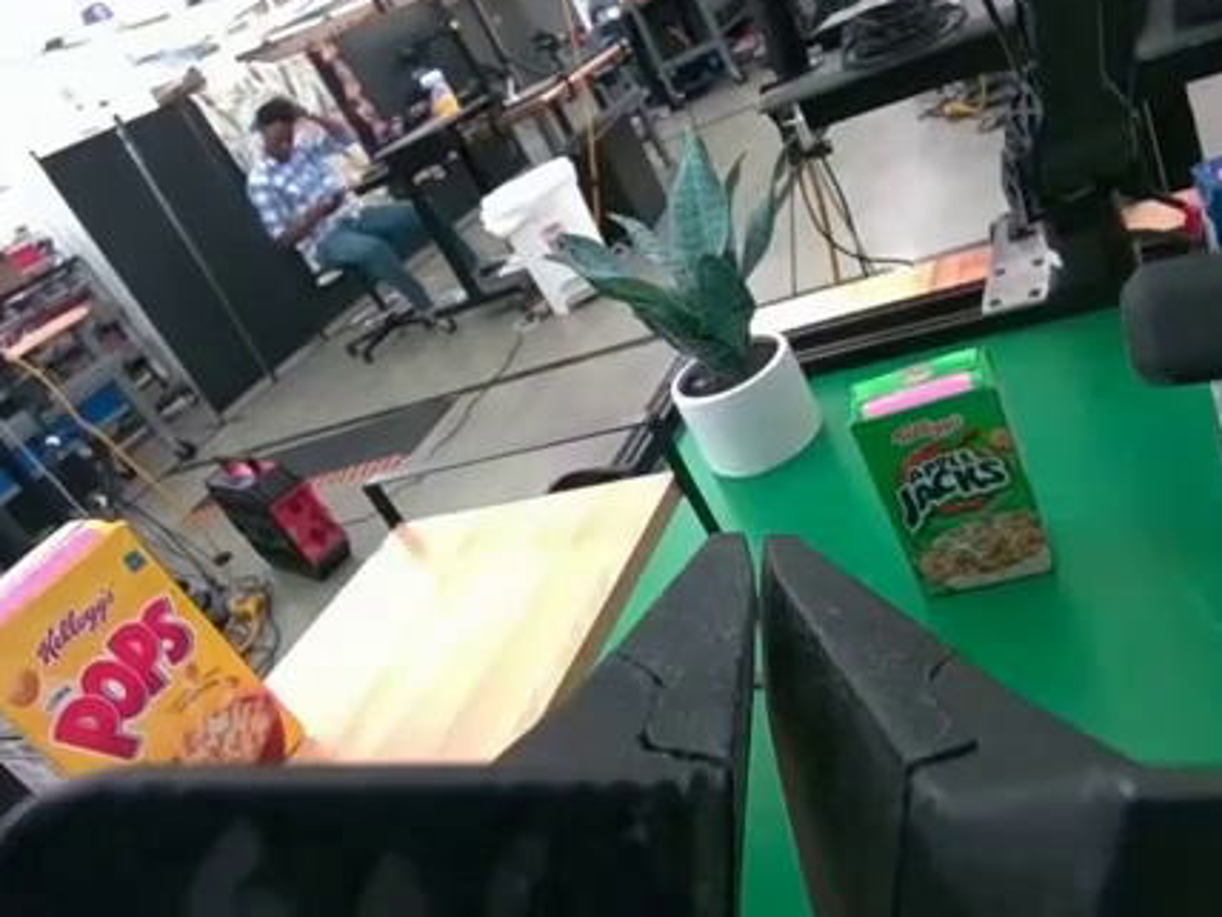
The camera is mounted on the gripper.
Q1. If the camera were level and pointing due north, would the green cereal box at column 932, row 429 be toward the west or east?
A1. east

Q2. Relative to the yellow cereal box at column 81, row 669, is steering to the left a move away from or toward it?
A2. toward

